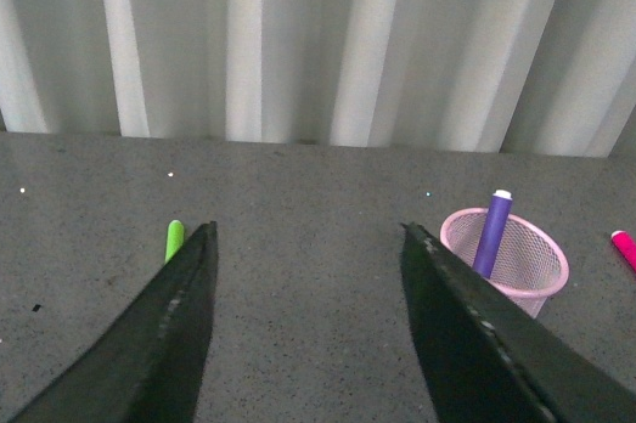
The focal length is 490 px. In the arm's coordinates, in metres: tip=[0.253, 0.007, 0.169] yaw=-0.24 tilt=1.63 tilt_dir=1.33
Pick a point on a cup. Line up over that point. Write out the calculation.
Cup: at (516, 261)
Where the gripper would land: below the picture
Offset right in the picture ≈ 0.210 m
Offset up in the picture ≈ 0.233 m
Picture right, in the arm's axes = (cos(yaw), sin(yaw)) = (cos(-0.24), sin(-0.24)) = (0.971, -0.238)
Picture up, in the arm's axes = (-sin(yaw), cos(yaw)) = (0.238, 0.971)
Move = offset right · picture right + offset up · picture up = 0.210 · (0.971, -0.238) + 0.233 · (0.238, 0.971) = (0.259, 0.176) m
New position = tip + move = (0.253, 0.007) + (0.259, 0.176) = (0.512, 0.183) m
Distance to move = √(0.259² + 0.176²) = 0.313 m
Lined up already (within 0.02 m)? 0.313 ≥ 0.02, so no
